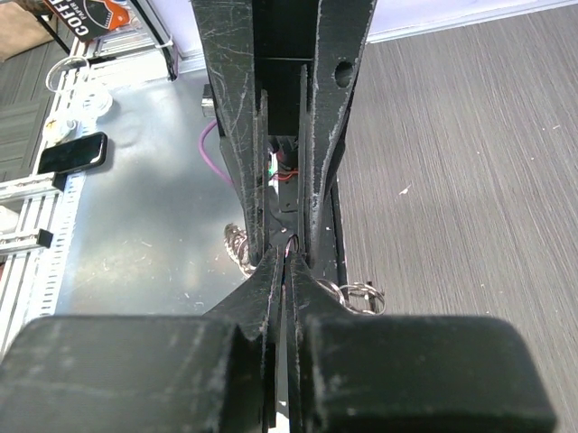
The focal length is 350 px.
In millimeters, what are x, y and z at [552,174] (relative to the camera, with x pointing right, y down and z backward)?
(370, -59, -495)

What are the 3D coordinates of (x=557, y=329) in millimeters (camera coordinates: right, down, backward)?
(321, 136, -419)

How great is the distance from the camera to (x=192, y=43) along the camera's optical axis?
2.394 feet

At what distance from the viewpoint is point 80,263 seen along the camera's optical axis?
1.951 ft

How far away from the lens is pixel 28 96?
2.092 m

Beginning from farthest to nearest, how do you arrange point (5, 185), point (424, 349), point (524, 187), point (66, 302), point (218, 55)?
point (5, 185)
point (66, 302)
point (524, 187)
point (218, 55)
point (424, 349)

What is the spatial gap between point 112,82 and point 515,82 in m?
0.786

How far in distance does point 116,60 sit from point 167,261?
0.528 meters

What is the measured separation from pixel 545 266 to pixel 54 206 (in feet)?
2.636

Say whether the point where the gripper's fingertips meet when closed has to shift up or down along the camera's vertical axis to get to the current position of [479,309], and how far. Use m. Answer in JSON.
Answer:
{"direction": "down", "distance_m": 0.101}

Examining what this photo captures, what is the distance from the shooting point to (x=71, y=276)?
588 millimetres

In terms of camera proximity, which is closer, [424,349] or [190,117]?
[424,349]

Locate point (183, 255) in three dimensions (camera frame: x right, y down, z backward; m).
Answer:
(-0.169, 0.063, -0.561)

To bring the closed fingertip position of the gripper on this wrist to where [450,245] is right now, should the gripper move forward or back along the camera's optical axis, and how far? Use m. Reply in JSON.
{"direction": "forward", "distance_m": 0.335}

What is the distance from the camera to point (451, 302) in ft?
1.496

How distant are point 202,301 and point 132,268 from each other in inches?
5.56

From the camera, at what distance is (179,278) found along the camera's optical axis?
54.7 cm

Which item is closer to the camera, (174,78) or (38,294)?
(38,294)

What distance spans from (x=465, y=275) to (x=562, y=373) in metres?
0.145

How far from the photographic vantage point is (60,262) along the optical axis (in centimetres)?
60.4

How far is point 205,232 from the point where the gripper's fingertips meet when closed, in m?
0.442

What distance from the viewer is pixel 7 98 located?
212.8cm

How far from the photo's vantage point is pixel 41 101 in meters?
2.044

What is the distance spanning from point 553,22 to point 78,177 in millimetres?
898

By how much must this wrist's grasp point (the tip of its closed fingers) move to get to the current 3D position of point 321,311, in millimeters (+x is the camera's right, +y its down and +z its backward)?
(10, 4, 67)

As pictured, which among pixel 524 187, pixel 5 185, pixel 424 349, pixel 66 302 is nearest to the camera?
pixel 424 349

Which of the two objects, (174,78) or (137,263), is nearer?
(137,263)
